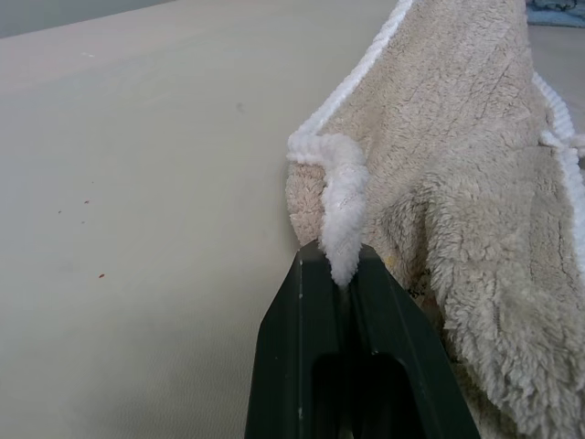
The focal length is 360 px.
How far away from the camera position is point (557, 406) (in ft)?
0.198

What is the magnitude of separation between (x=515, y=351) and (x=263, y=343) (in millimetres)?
46

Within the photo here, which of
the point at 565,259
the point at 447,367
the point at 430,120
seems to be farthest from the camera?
the point at 430,120

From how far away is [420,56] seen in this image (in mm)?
137

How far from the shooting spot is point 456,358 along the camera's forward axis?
6.9 centimetres

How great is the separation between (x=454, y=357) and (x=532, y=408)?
1.4 centimetres

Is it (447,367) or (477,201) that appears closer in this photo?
(447,367)

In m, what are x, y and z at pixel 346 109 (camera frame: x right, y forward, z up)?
(0.019, 0.127, 0.039)

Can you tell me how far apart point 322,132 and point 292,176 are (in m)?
0.022

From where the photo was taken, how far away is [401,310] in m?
0.065

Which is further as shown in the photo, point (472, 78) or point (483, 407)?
point (472, 78)

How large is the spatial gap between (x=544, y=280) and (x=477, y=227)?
0.070 ft

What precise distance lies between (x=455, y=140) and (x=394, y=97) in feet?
0.089

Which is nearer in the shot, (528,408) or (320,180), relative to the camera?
(528,408)

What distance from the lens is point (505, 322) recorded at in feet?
0.225

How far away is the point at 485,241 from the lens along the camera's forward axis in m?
0.082

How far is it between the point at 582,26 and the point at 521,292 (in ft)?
1.565

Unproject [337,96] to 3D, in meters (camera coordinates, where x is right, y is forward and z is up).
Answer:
(0.016, 0.129, 0.045)

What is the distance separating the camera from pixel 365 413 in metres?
0.064

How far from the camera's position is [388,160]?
11.8cm

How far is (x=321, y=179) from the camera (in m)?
0.100

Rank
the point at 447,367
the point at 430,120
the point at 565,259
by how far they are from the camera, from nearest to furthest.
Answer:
the point at 447,367, the point at 565,259, the point at 430,120

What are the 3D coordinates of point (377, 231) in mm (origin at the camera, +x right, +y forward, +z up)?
(24, 99, -3)
